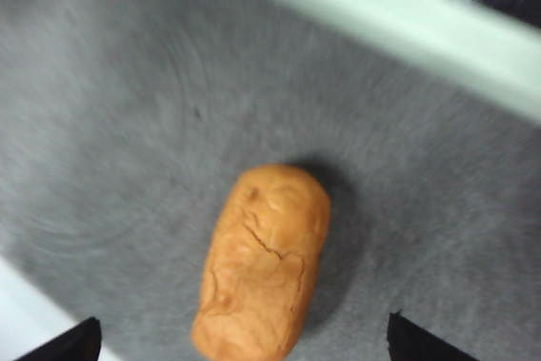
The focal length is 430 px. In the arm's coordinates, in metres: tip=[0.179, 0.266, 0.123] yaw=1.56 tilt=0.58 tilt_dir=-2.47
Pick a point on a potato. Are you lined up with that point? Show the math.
Potato: at (262, 266)
Spot straight below the gripper: (294, 310)
Error right in the image ≈ -0.012 m
Error up in the image ≈ 0.017 m
Image right, in the arm's axes = (cos(yaw), sin(yaw)) = (cos(1.56), sin(1.56)) = (0.011, 1.000)
Image up, in the arm's axes = (-sin(yaw), cos(yaw)) = (-1.000, 0.011)
Move = error right * image right + error up * image up = -0.012 * (0.011, 1.000) + 0.017 * (-1.000, 0.011) = (-0.017, -0.012) m
Goal = tip + move = (0.179, 0.266) + (-0.017, -0.012) = (0.162, 0.254) m
Distance to move = sqrt((-0.017)^2 + (-0.012)^2) = 0.021 m
Lined up (within 0.02 m)? 0.021 >= 0.02, so no
